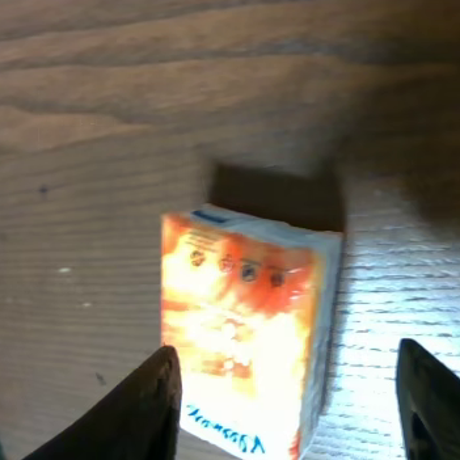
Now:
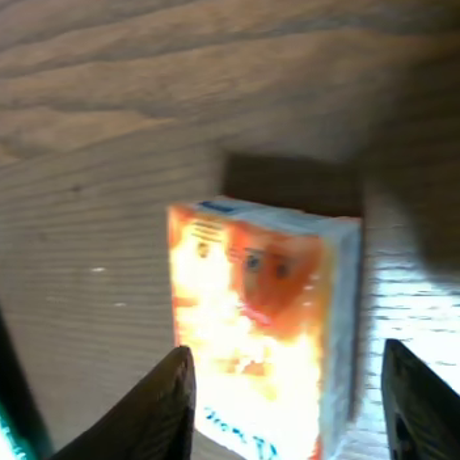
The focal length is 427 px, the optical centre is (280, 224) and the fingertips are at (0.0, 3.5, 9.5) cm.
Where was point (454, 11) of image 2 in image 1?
[408, 47]
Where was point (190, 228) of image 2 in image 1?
[185, 237]
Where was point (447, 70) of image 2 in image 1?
[403, 96]
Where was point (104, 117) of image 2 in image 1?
[75, 120]
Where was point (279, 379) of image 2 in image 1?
[264, 378]
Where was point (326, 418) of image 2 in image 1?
[306, 413]
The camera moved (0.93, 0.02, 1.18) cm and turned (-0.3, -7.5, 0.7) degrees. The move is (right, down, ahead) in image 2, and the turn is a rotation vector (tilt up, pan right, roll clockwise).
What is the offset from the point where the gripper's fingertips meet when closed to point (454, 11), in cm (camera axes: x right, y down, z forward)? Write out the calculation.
In image 1: (408, 47)
Lens distortion: small
Corrected for the turn = (408, 47) rotated by (0.3, 7.5, -0.7) degrees = (470, 33)
Shift in y = 33 - 11 = 22 px
Pixels from centre = 33 - 224 = -191 px
Depth = (focal length × move down - pixels from centre × move ahead) / shift = (427 × 0.02 - (-191) × 1.18) / 22 = (8.54 - (-225.38)) / 22 = 233.92 / 22 = 10.6 cm
Right of the camera = (x - centre x) × depth / focal length = (454 - 280) × 10.6 / 427 = 4.3 cm
Down from the camera = (y - centre y) × depth / focal length = (11 - 224) × 10.6 / 427 = -5.3 cm
From the fingertips = (right, down, depth) - fingertips = (4.3, -5.3, 10.6) - (0.0, 3.5, 9.5) = (4.3, -8.8, 1.1) cm
Between the fingers? no
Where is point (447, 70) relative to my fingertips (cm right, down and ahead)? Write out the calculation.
In image 1: (403, 96)
Lens distortion: small
Corrected for the turn = (403, 96) rotated by (0.3, 7.5, -0.7) degrees = (465, 85)
Shift in x = 465 - 447 = 18 px
Pixels from centre = 465 - 280 = 185 px
Depth = (focal length × move right - pixels from centre × move ahead) / shift = (427 × 0.93 - 185 × 1.18) / 18 = (397.11 - 218.3) / 18 = 178.81 / 18 = 9.9 cm
Right of the camera = (x - centre x) × depth / focal length = (447 - 280) × 9.9 / 427 = 3.9 cm
Down from the camera = (y - centre y) × depth / focal length = (70 - 224) × 9.9 / 427 = -3.6 cm
From the fingertips = (right, down, depth) - fingertips = (3.9, -3.6, 9.9) - (0.0, 3.5, 9.5) = (3.9, -7.1, 0.4) cm
Between the fingers? no
